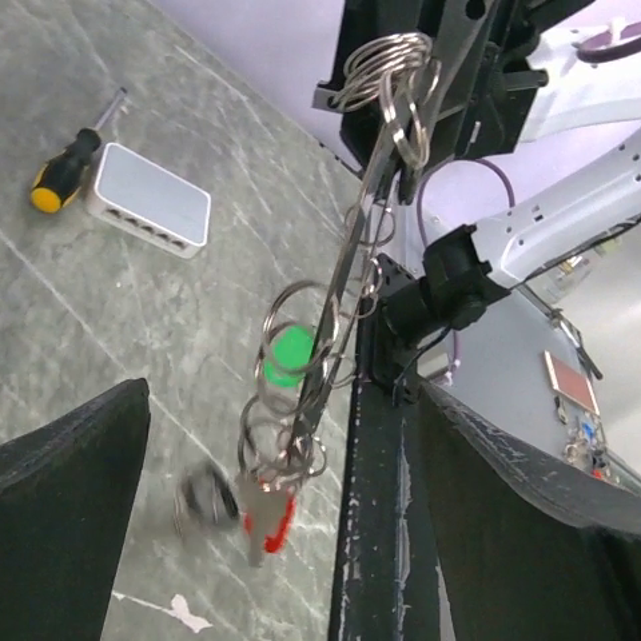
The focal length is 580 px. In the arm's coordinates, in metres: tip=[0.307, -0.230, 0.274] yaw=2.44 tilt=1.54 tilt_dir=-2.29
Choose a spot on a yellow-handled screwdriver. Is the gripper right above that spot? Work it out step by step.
Yellow-handled screwdriver: pixel (58, 183)
Going straight down, the gripper lands at: (1, 579)
Gap right in the image ≈ -0.052 m (as if seen from straight overhead; perspective puts the point's pixel right of the landing spot)
Gap up in the image ≈ 0.262 m
Image right, in the arm's axes = (cos(yaw), sin(yaw)) = (cos(2.44), sin(2.44)) = (-0.764, 0.645)
Image up, in the arm's axes = (-sin(yaw), cos(yaw)) = (-0.645, -0.764)
Move = gap right × image right + gap up × image up = -0.052 × (-0.764, 0.645) + 0.262 × (-0.645, -0.764) = (-0.129, -0.234) m
Target = tip + move = (0.307, -0.230) + (-0.129, -0.234) = (0.178, -0.464) m
Length of the move = √((-0.129)² + (-0.234)²) = 0.267 m
Lined up (within 0.02 m)? 0.267 ≥ 0.02, so no
